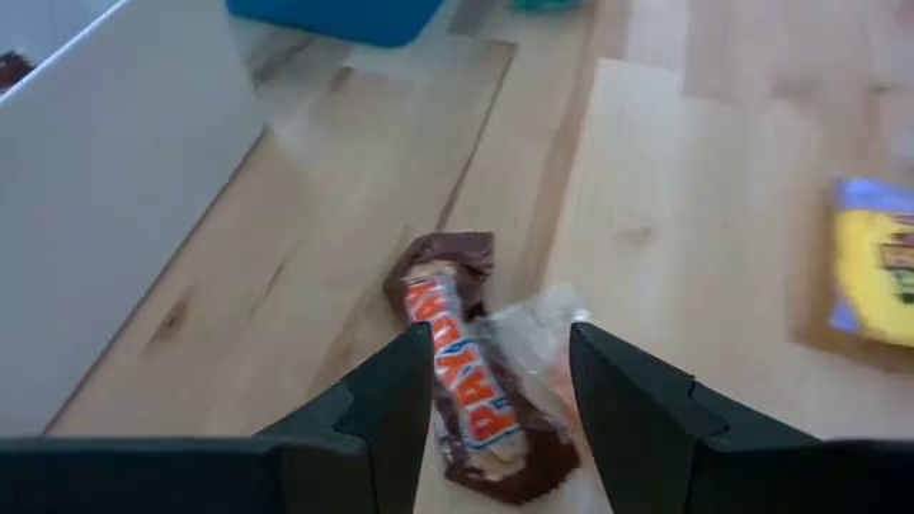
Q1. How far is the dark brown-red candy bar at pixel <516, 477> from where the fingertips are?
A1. The gap is 0.044 metres.

